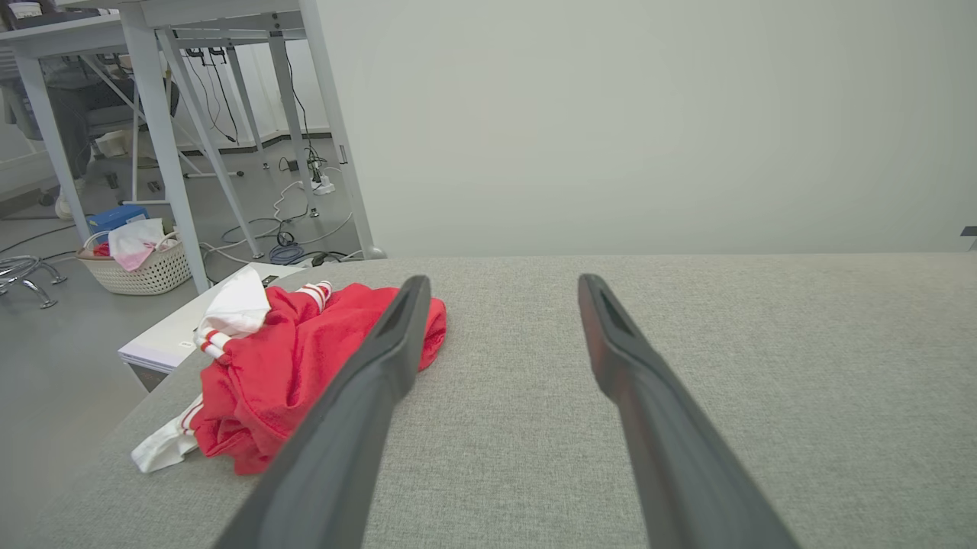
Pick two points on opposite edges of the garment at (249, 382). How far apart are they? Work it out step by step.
Real size ~ 16.3 cm
Endpoints: (200, 447), (324, 285)
Size in the image = sqrt((324 - 200)**2 + (447 - 285)**2) = 204 px
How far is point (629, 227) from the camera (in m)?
0.695
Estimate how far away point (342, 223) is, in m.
1.555
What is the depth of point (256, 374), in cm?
21.6
